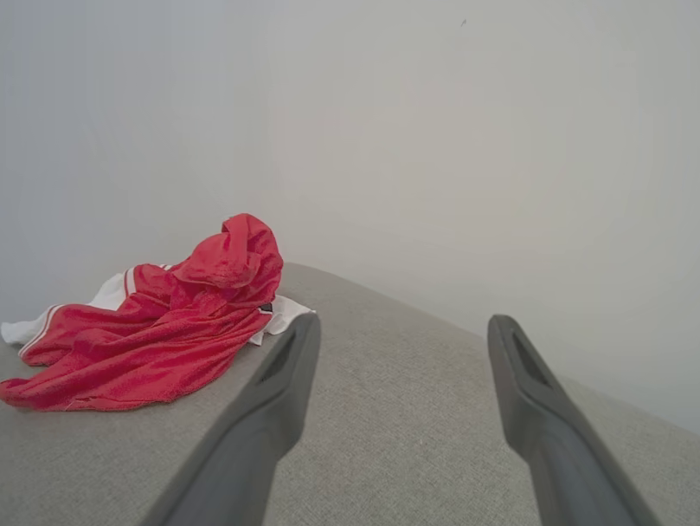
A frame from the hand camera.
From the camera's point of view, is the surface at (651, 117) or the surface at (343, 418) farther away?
surface at (651, 117)

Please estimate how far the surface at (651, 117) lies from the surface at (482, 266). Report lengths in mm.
282

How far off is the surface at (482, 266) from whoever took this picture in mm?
611

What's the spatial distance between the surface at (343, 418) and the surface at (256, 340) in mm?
129

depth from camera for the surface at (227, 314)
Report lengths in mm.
389

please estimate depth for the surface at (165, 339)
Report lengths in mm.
371

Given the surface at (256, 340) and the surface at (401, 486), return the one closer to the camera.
surface at (401, 486)

